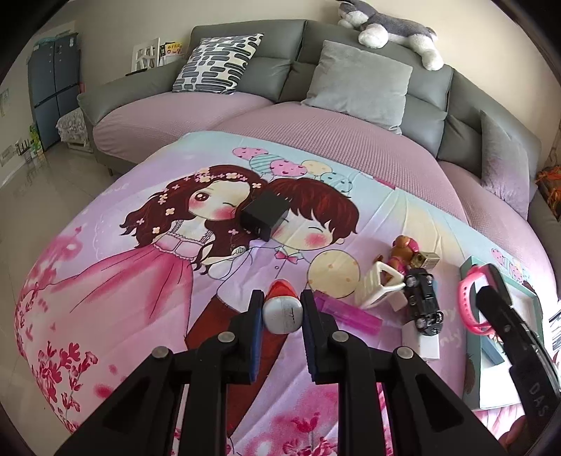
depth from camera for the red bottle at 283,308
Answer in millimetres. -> 104 mm
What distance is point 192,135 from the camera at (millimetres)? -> 421 mm
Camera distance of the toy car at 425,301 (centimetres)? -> 17.3 cm
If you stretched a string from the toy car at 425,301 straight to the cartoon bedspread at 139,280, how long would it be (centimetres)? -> 29.2 cm
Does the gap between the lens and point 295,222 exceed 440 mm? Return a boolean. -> False
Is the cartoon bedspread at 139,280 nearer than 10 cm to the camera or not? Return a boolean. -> False
